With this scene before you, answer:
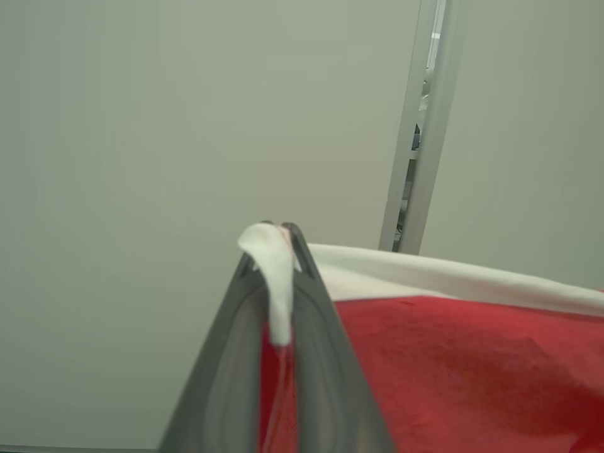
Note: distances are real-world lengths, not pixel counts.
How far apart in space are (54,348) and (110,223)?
0.988 ft

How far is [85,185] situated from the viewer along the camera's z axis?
19.02 inches

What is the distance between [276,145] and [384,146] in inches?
7.29

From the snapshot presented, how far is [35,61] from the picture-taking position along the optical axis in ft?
1.37

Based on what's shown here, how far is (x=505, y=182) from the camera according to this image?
1.936ft

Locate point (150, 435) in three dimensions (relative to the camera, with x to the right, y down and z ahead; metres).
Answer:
(-0.333, 0.463, 0.641)

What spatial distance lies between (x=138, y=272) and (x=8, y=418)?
19.12 inches

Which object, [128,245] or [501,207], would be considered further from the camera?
[501,207]

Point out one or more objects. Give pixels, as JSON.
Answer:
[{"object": "red garment", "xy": [462, 358]}]

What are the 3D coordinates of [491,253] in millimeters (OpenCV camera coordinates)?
(362, 51, 627)

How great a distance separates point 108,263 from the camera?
527mm

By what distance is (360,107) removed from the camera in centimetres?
51.7

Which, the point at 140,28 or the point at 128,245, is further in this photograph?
the point at 128,245

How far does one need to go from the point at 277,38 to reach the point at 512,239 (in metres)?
0.56

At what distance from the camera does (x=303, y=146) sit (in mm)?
522

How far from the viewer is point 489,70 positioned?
1.736 feet

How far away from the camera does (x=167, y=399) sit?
62.0 centimetres

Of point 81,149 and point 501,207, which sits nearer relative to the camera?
point 81,149
